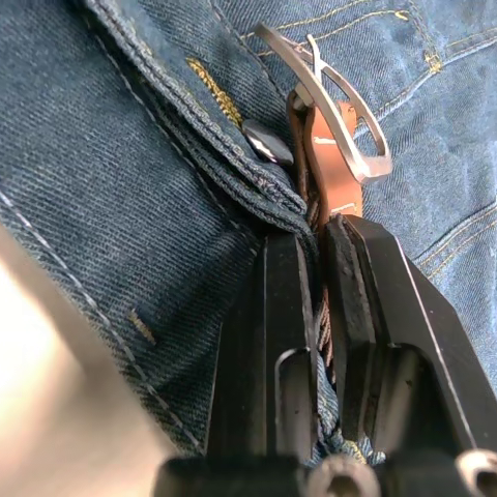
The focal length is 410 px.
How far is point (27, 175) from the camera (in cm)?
7.3
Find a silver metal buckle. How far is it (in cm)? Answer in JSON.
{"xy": [361, 171], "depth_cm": 9.6}
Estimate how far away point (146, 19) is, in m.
0.088
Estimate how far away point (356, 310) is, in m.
0.066
